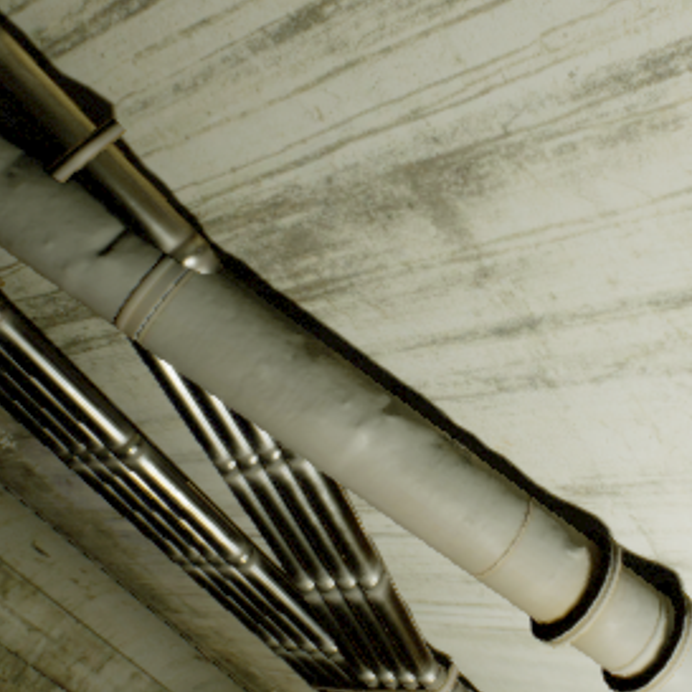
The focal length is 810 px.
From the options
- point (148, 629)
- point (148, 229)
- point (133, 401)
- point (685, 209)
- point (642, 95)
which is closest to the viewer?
point (642, 95)

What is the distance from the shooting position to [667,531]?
200cm

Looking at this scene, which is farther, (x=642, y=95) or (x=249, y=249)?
(x=249, y=249)

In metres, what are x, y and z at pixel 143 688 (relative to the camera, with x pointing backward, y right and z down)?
(-4.60, -1.02, 1.80)

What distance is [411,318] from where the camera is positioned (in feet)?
6.17

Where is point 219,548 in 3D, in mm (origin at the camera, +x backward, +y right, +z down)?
(-3046, -422, 719)

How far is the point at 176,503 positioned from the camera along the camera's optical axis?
9.64ft

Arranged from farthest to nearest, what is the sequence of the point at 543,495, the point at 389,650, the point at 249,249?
the point at 389,650
the point at 543,495
the point at 249,249

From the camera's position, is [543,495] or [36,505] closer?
[543,495]

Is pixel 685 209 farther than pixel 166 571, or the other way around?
pixel 166 571

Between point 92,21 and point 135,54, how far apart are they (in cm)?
10

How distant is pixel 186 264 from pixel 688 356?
1105 millimetres

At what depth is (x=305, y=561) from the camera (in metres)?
2.72

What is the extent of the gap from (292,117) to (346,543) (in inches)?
53.9

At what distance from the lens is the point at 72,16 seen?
1.72m

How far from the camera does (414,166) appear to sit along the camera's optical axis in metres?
1.57

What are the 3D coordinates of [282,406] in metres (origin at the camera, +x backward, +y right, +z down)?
(-1.90, -0.13, 0.13)

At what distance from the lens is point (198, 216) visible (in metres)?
1.98

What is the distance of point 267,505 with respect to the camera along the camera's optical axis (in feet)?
8.36

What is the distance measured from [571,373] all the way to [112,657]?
3.55 m

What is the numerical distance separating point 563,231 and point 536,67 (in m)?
0.33

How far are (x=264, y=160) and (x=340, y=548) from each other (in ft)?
4.22

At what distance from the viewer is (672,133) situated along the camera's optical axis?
126 centimetres
